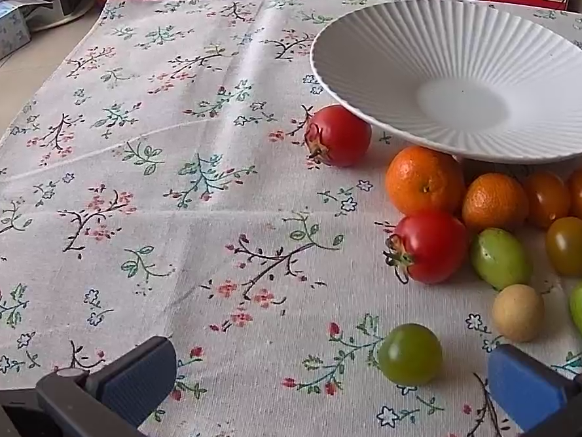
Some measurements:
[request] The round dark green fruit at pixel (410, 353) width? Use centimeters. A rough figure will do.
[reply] 3 centimeters
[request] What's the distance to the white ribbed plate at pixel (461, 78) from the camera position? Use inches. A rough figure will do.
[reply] 14 inches
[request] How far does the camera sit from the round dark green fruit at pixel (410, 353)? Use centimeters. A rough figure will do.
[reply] 20 centimeters
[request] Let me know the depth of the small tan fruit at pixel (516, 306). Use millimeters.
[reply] 211 millimeters
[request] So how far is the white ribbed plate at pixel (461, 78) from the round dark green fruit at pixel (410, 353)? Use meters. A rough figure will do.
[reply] 0.23 meters
